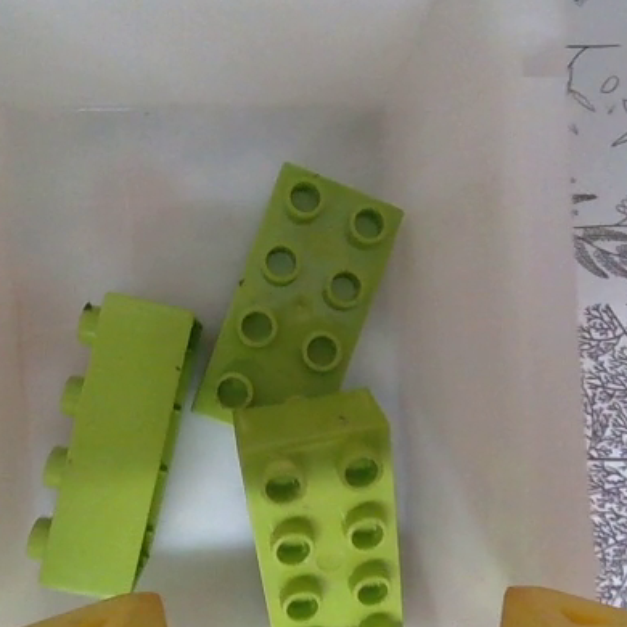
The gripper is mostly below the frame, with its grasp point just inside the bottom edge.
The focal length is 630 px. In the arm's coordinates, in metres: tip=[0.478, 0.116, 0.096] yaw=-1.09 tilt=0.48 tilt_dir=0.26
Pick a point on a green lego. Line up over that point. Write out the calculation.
Green lego: at (317, 471)
Where the gripper would land: (311, 554)
Gap right in the image ≈ 0.002 m
Gap up in the image ≈ 0.018 m
Image right, in the arm's axes = (cos(yaw), sin(yaw)) = (cos(-1.09), sin(-1.09)) = (0.462, -0.887)
Image up, in the arm's axes = (-sin(yaw), cos(yaw)) = (0.887, 0.462)
Move = gap right · image right + gap up · image up = 0.002 · (0.462, -0.887) + 0.018 · (0.887, 0.462) = (0.017, 0.007) m
Goal = tip + move = (0.478, 0.116) + (0.017, 0.007) = (0.495, 0.123) m
Length of the move = √(0.017² + 0.007²) = 0.018 m
Lined up already (within 0.02 m)? 0.018 < 0.02, so yes
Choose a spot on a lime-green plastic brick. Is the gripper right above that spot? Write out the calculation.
Lime-green plastic brick: at (92, 547)
Where the gripper would land: (311, 554)
Gap right in the image ≈ -0.046 m
Gap up in the image ≈ 0.003 m
Image right, in the arm's axes = (cos(yaw), sin(yaw)) = (cos(-1.09), sin(-1.09)) = (0.462, -0.887)
Image up, in the arm's axes = (-sin(yaw), cos(yaw)) = (0.887, 0.462)
Move = gap right · image right + gap up · image up = -0.046 · (0.462, -0.887) + 0.003 · (0.887, 0.462) = (-0.019, 0.042) m
Goal = tip + move = (0.478, 0.116) + (-0.019, 0.042) = (0.459, 0.158) m
Length of the move = √((-0.019)² + 0.042²) = 0.046 m
Lined up (within 0.02 m)? 0.046 ≥ 0.02, so no
